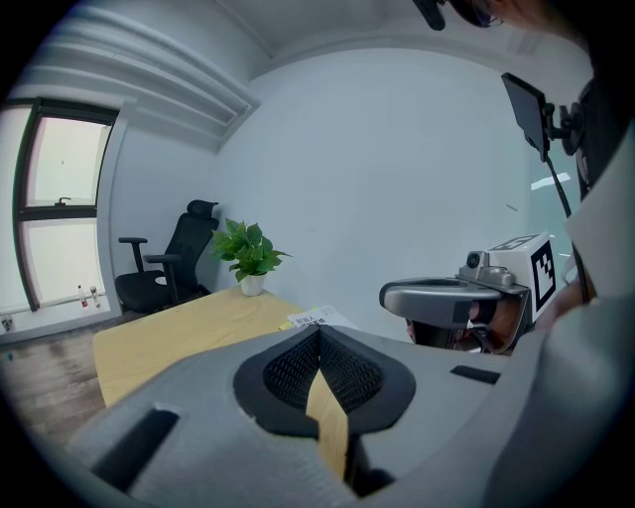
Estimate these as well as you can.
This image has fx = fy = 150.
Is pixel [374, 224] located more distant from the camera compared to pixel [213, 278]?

No

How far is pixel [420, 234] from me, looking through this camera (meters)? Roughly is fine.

0.63

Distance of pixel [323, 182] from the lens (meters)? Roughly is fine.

0.81

